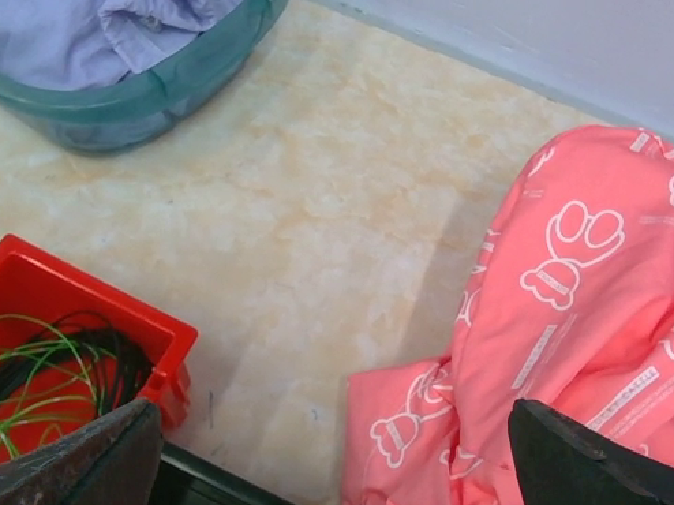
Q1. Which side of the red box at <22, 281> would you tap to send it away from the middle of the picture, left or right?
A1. Right.

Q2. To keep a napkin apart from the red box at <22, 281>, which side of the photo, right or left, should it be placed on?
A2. Right.

